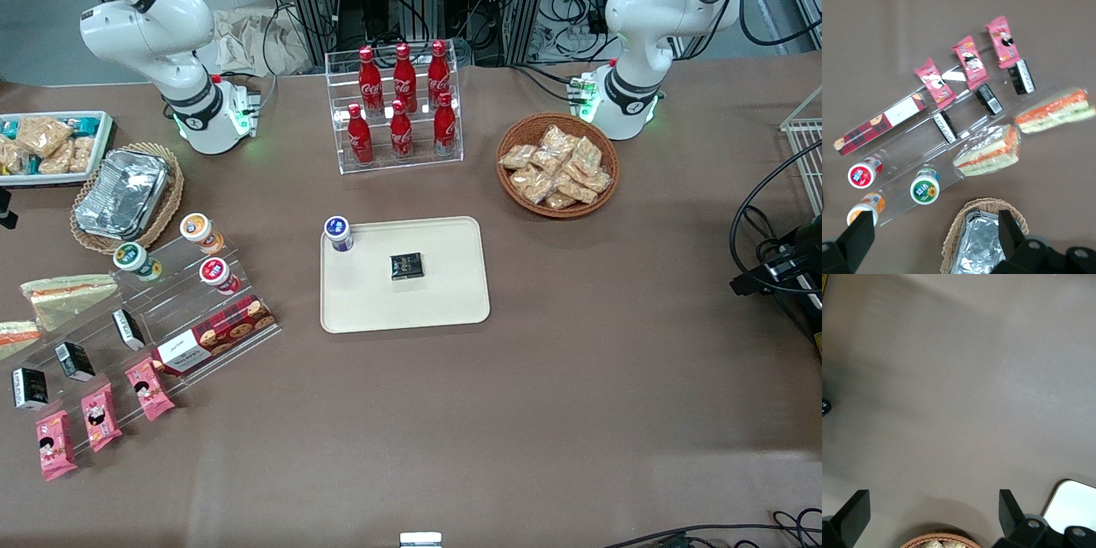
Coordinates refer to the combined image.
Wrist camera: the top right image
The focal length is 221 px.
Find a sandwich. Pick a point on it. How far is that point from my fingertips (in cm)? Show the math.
Where the fingertips would meet: at (938, 212), depth ~ 15.5 cm
Sandwich: at (1058, 108), depth ~ 42.1 cm
Forward = object depth - fingertip depth = 42.1 - 15.5 = 26.6 cm
Right of the fingertips ~ 21.4 cm
Down from the fingertips ~ -10.8 cm
Total distance = sqrt(forward**2 + right**2 + down**2) = sqrt(26.6**2 + 21.4**2 + (-10.8)**2) = 35.8 cm
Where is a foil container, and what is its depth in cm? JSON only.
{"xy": [980, 245], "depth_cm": 62.1}
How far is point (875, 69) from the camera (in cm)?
61.3
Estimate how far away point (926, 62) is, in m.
0.615
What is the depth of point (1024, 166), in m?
0.658
